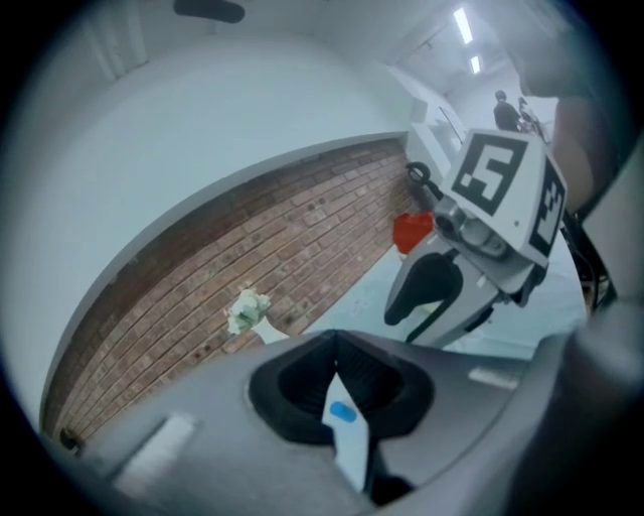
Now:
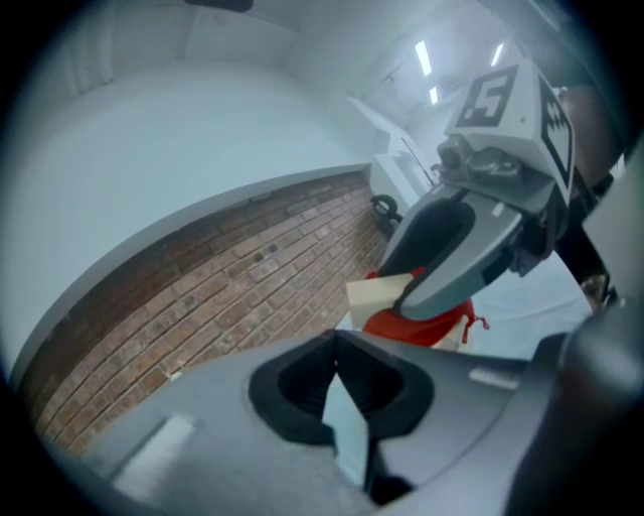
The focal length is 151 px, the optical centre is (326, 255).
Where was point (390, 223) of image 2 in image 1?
[423, 189]
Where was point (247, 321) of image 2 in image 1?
[300, 256]
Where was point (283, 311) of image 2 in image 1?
[328, 251]
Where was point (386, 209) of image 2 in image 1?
[420, 175]
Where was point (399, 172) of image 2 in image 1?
[435, 142]
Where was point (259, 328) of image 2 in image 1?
[309, 261]
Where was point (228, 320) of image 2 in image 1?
[287, 254]
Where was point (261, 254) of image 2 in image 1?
[312, 205]
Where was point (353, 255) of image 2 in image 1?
[387, 214]
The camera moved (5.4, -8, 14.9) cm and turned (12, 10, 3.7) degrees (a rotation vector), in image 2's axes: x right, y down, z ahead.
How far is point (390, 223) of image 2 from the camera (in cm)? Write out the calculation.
Match in image 1: (423, 189)
Lens distortion: too large to triangulate
Depth ≈ 122.5 cm
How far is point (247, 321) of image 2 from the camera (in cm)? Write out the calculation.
Match in image 1: (300, 256)
Lens distortion: too large to triangulate
Depth ≈ 46.0 cm
